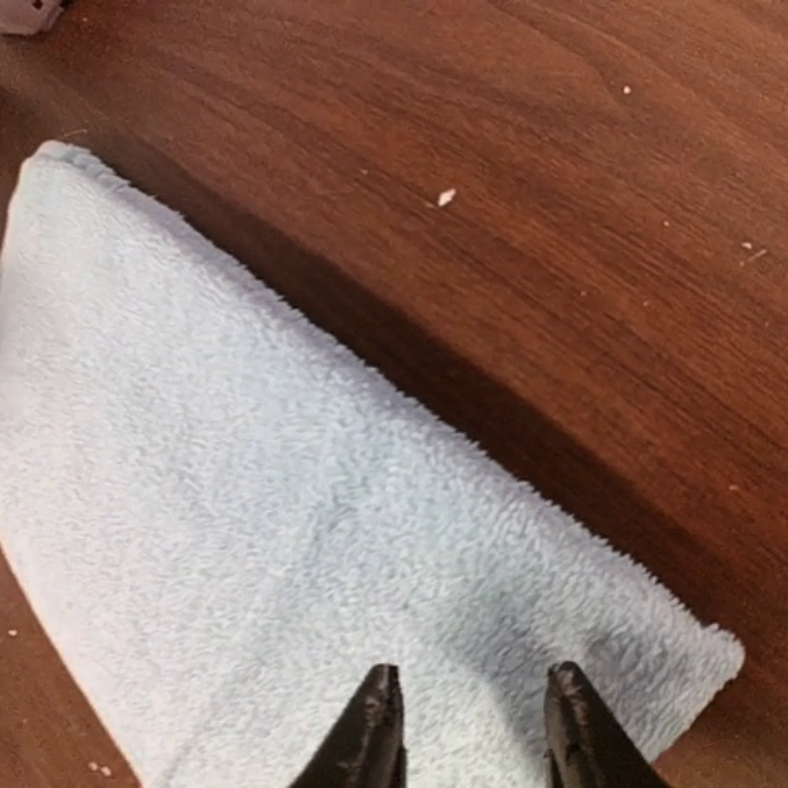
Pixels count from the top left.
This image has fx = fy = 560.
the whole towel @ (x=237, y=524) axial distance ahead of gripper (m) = 0.039
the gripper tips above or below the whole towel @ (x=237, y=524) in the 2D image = below
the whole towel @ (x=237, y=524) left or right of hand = left
